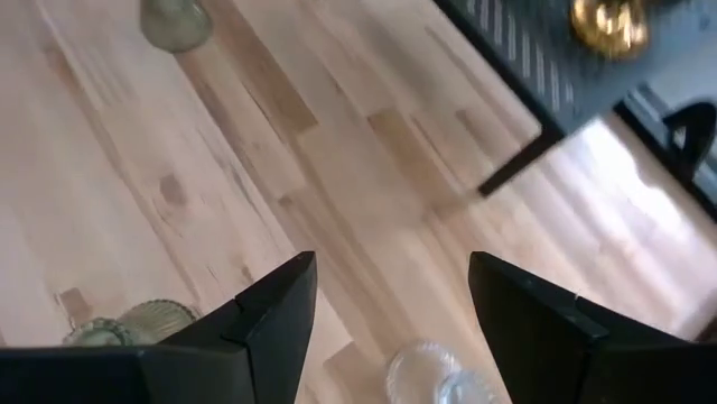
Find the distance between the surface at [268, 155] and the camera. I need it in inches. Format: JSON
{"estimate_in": 14.1}

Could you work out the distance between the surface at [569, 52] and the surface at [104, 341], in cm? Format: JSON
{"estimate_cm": 37.3}

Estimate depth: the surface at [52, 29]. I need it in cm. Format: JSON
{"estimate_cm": 36.3}

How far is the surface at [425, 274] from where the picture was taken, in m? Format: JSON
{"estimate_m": 0.348}

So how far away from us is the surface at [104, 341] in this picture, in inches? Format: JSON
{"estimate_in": 8.3}

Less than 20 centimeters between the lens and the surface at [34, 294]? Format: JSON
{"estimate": false}

